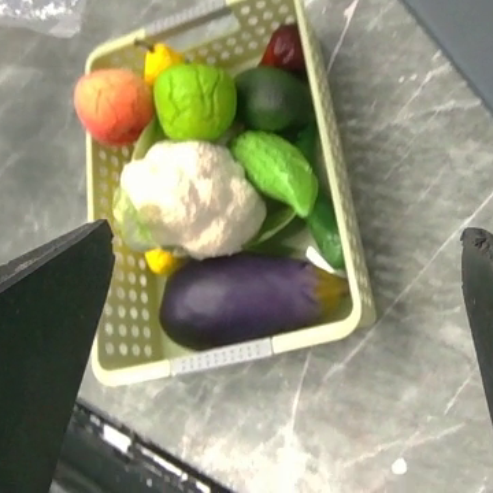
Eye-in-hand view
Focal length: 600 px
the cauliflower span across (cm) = 11.2
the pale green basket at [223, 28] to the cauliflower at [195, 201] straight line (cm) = 18.2
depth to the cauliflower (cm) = 42.0
